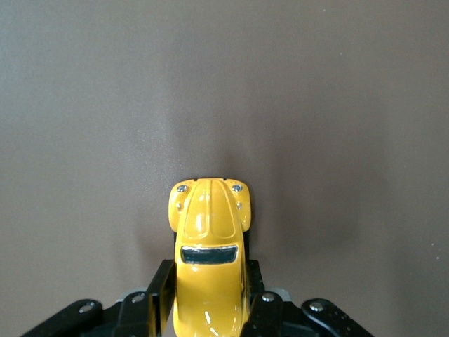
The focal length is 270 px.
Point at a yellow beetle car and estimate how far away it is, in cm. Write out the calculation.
Pixel: (209, 208)
Opposite edges: (175, 257), (244, 257)
Apparent size = 244 - 175 = 69 px
Physical size ≈ 3.6 cm
Depth = focal length × physical size / apparent size = 270 × 3.6 / 69 = 14.1 cm
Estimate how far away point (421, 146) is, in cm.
16.7
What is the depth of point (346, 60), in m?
0.164
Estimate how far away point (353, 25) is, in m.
0.162
